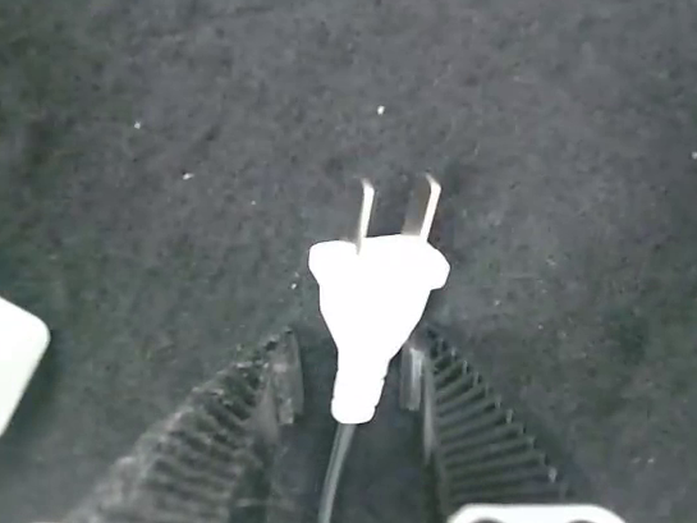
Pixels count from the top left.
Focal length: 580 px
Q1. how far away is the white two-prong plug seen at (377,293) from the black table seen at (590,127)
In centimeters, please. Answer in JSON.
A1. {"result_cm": 5.2}

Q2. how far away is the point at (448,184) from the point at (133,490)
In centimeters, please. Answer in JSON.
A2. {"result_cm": 7.6}

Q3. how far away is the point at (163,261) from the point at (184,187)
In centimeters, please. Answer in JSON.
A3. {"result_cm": 1.6}

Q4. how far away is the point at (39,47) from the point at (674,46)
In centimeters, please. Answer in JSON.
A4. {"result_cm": 11.6}

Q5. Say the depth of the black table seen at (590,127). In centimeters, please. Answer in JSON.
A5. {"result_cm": 11.3}

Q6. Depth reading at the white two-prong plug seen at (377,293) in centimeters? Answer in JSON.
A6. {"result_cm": 11.2}

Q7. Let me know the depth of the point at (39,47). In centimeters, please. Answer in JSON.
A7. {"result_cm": 10.5}

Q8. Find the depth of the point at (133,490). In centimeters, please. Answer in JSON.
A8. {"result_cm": 8.4}

